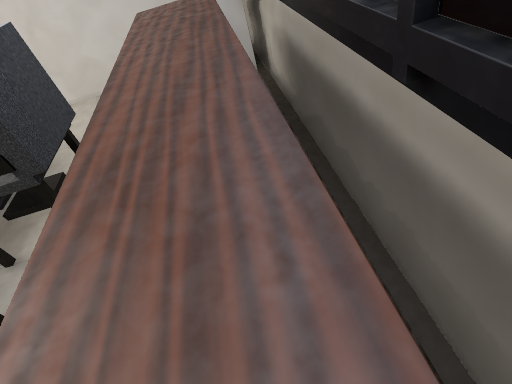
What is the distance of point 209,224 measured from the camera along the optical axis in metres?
0.409

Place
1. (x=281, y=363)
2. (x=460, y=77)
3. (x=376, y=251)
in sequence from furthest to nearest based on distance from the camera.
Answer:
(x=376, y=251) → (x=460, y=77) → (x=281, y=363)

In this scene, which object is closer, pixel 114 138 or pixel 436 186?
pixel 114 138

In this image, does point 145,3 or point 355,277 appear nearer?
point 355,277

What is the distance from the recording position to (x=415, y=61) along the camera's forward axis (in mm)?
397

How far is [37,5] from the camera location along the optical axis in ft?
8.725

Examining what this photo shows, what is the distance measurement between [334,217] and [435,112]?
0.472 m

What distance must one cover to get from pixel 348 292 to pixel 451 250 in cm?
62.4

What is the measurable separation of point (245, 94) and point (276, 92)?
5.064 ft

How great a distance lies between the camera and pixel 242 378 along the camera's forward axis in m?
0.266

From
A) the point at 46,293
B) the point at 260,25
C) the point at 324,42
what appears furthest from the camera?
the point at 260,25

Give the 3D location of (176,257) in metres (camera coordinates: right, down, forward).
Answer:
(-0.101, 0.083, 0.381)

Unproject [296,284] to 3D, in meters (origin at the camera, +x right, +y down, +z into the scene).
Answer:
(0.043, 0.098, 0.318)

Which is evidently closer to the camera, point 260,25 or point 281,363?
point 281,363

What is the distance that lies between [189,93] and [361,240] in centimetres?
79.8

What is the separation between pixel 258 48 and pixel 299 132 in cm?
158.6

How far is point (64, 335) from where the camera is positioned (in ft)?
1.106

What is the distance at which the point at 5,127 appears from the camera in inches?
45.05

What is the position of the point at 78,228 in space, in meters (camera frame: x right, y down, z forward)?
(-0.275, 0.056, 0.465)

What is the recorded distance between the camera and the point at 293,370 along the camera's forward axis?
262 mm

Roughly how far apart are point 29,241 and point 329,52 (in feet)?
6.216

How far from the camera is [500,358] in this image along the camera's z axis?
2.325ft

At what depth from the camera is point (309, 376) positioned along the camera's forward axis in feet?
0.840
